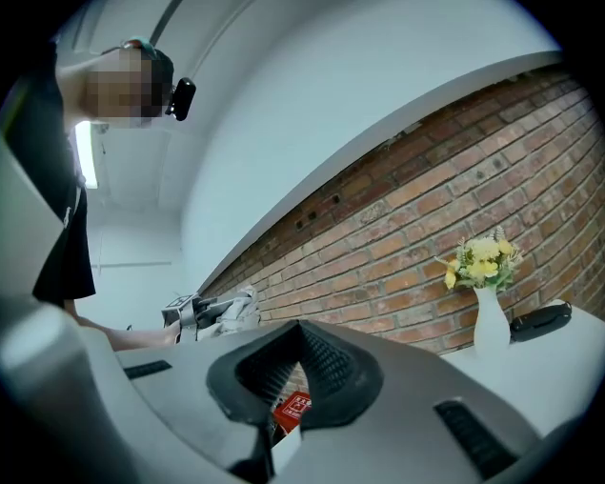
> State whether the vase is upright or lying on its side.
The vase is standing upright.
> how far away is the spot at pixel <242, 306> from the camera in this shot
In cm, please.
23.8
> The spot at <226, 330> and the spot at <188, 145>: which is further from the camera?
spot at <188, 145>
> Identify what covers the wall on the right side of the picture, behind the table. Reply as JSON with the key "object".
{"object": "bricks"}
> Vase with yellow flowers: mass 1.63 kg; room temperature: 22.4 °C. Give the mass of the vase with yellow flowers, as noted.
1.63 kg
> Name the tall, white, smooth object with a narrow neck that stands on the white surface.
A vase
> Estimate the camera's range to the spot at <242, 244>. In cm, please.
72.9
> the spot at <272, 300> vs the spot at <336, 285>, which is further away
spot at <272, 300>
